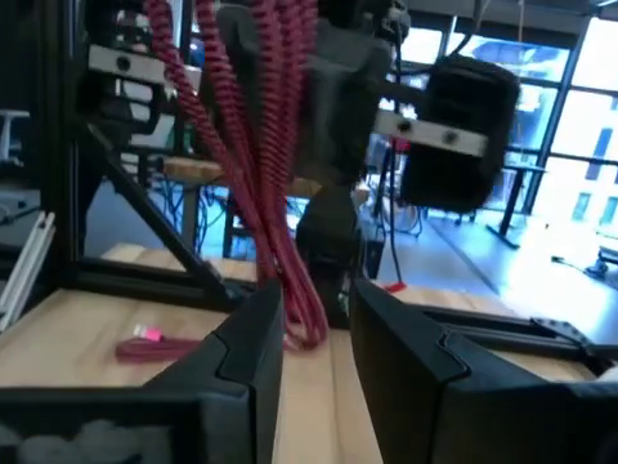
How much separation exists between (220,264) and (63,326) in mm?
275

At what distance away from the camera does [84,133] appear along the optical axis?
501 mm

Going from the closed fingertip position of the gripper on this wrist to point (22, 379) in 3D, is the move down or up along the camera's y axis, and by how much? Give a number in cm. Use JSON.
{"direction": "down", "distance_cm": 12.2}

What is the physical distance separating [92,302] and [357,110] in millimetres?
496

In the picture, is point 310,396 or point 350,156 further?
point 310,396

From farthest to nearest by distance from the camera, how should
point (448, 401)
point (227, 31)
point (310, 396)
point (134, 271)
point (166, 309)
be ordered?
point (134, 271)
point (166, 309)
point (310, 396)
point (227, 31)
point (448, 401)

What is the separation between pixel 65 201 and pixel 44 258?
0.253 feet

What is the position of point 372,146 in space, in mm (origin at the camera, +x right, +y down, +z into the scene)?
(26, -35, 174)

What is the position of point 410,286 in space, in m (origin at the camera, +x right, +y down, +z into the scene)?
(0.174, 0.095, 0.740)

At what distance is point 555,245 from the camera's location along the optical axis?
13.363ft

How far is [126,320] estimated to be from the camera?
505 mm

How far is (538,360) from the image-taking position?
56.7 centimetres

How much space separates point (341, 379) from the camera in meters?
0.466

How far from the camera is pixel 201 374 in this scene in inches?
2.36

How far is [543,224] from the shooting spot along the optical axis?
14.627 feet

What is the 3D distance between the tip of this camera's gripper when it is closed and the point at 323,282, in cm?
45.1

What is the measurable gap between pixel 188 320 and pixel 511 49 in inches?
180.54

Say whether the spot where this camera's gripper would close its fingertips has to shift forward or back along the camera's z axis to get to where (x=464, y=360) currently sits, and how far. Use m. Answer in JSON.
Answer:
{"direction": "back", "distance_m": 0.042}

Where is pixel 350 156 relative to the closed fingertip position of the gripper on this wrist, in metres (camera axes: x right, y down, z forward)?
(0.012, -0.047, 0.055)

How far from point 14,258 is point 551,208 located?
4838 mm

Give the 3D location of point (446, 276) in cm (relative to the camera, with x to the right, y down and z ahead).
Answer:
(99.7, 32.4, 312.4)

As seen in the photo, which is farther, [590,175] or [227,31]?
[590,175]

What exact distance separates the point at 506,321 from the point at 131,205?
547 mm

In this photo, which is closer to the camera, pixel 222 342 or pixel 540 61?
pixel 222 342

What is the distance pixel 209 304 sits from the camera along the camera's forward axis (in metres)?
0.559

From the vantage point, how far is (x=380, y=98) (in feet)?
0.527

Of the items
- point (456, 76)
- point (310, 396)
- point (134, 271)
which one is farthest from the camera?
point (134, 271)
